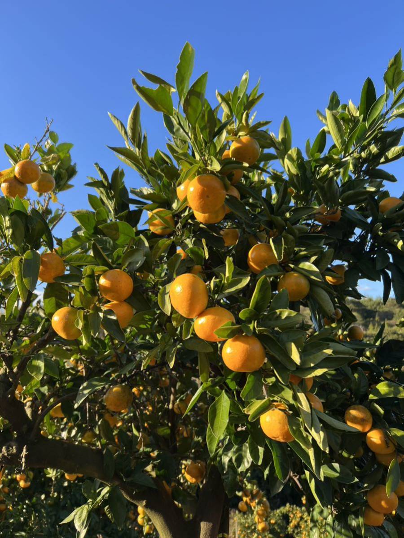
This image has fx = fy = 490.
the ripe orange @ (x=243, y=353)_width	6cm
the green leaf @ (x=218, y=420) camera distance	72cm
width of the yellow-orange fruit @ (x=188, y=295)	6cm
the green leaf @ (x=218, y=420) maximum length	10cm
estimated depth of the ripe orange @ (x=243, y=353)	67cm
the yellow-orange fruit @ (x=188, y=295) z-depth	71cm
